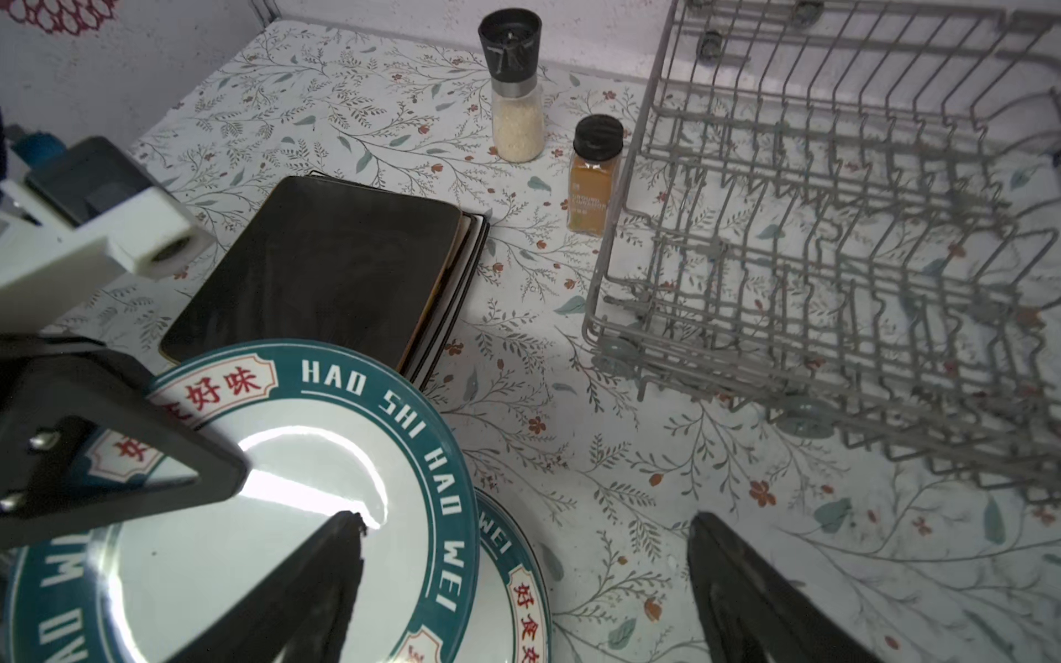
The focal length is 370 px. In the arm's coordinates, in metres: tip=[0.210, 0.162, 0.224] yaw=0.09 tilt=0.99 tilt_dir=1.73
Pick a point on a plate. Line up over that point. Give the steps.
Plate: at (116, 592)
Spot straight below the gripper: (552, 542)
Gap right in the image ≈ -0.187 m
Gap up in the image ≈ -0.018 m
Image right, in the arm's axes = (cos(yaw), sin(yaw)) = (cos(0.09), sin(0.09)) = (0.996, 0.090)
Image up, in the arm's axes = (-sin(yaw), cos(yaw)) = (-0.090, 0.996)
Move = gap right × image right + gap up × image up = -0.187 × (0.996, 0.090) + (-0.018) × (-0.090, 0.996) = (-0.185, -0.035) m
Target = tip + move = (0.210, 0.162) + (-0.185, -0.035) = (0.025, 0.127) m
Length of the move = √((-0.185)² + (-0.035)²) = 0.188 m
Lined up already (within 0.02 m)? 0.188 ≥ 0.02, so no
